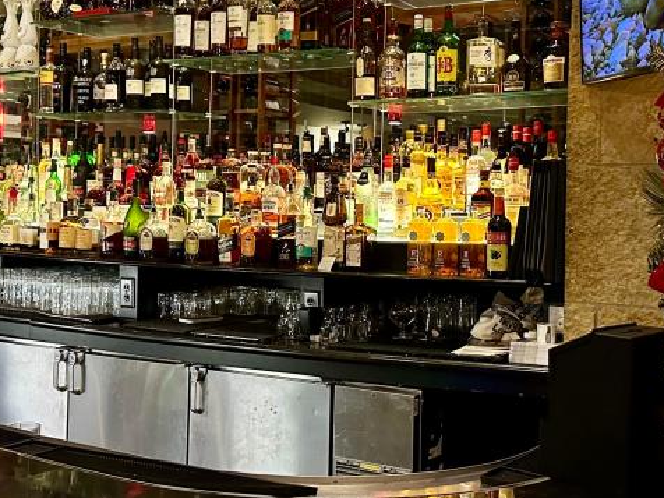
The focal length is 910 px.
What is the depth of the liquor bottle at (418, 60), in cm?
371.3
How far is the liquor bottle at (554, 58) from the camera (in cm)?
341.2
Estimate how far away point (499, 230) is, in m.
3.215
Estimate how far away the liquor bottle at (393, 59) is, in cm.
378.7
